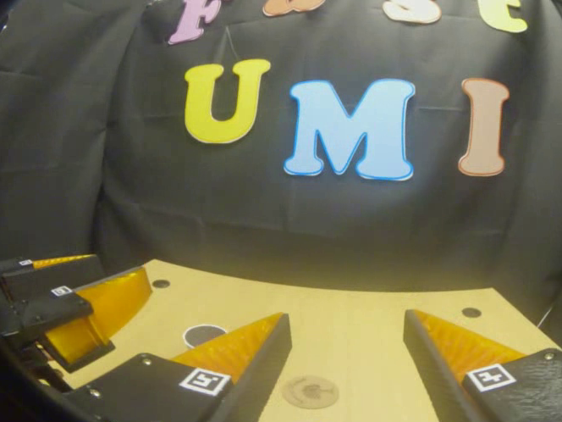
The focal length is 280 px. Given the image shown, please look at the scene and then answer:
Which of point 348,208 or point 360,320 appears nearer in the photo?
point 360,320

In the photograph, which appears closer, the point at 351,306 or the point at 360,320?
the point at 360,320

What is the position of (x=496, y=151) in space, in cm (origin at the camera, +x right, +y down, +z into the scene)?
(57.4, -17.9, 55.0)

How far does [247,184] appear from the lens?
825mm

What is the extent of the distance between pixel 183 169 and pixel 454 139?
84.3 centimetres

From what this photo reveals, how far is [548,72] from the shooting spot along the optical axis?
0.42 metres

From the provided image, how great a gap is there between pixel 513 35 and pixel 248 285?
1.26 m

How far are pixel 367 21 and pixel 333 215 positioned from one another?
0.71 metres

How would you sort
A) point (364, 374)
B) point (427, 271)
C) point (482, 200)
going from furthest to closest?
point (427, 271), point (482, 200), point (364, 374)

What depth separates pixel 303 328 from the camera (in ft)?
1.91

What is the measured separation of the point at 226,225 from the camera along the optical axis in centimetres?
86.5

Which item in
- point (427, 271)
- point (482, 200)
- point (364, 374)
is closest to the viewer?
point (364, 374)

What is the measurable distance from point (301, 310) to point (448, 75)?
840 mm

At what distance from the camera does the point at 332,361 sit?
46.0 centimetres

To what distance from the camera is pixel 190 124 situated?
0.85 metres

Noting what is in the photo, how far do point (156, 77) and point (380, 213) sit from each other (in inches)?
38.91

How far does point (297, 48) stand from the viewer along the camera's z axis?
719 millimetres

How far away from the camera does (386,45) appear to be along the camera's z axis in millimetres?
625

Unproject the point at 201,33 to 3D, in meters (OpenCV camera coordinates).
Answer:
(-0.361, -0.741, 0.810)

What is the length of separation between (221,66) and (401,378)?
109.0 cm

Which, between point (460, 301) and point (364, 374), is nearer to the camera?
point (364, 374)

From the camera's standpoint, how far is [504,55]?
1.606 ft

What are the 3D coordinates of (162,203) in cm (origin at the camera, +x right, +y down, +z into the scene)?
(-42.5, -2.1, 90.9)
